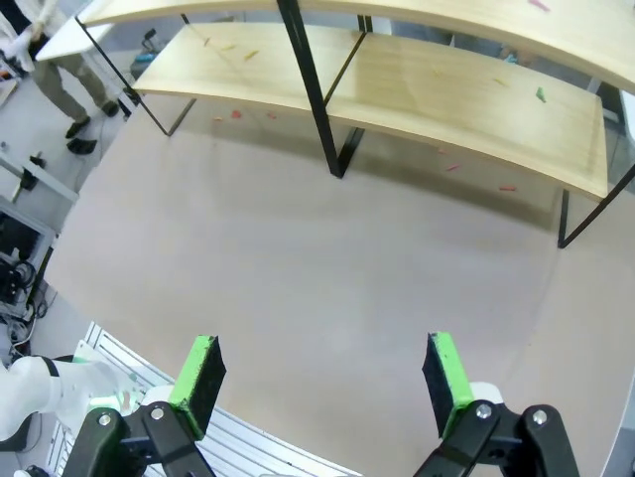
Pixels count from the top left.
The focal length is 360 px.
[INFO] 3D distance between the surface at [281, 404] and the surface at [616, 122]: 1963 millimeters.
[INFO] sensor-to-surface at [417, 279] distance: 522 millimeters.
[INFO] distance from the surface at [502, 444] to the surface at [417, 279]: 455 millimeters.
